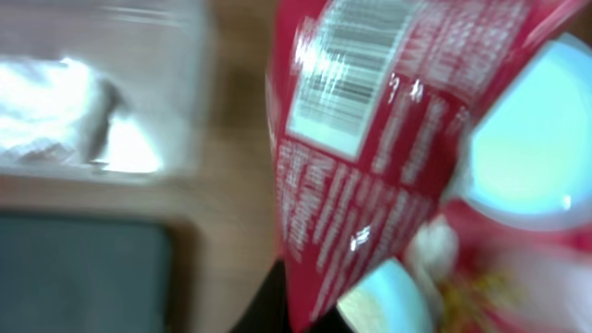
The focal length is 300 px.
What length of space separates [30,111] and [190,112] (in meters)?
0.137

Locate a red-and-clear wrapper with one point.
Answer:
(371, 139)

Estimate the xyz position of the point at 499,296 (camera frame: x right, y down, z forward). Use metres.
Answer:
(0.190, 0.121, 0.279)

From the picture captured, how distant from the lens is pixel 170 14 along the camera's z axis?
0.304 m

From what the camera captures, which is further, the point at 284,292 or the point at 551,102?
the point at 551,102

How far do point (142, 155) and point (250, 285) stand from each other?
0.164 meters

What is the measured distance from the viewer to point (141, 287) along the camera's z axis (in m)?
0.276

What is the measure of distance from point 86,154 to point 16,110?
0.066m

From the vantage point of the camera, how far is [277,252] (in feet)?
0.935

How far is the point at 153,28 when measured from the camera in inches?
12.31

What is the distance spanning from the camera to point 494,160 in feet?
0.985

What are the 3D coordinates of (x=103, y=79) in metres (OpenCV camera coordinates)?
(-0.186, -0.084, 0.285)

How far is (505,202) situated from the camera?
293mm

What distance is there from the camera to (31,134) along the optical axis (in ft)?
0.897

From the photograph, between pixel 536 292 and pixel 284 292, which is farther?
pixel 536 292

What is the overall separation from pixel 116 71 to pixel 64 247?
0.178 meters

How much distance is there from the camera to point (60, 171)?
0.288 m
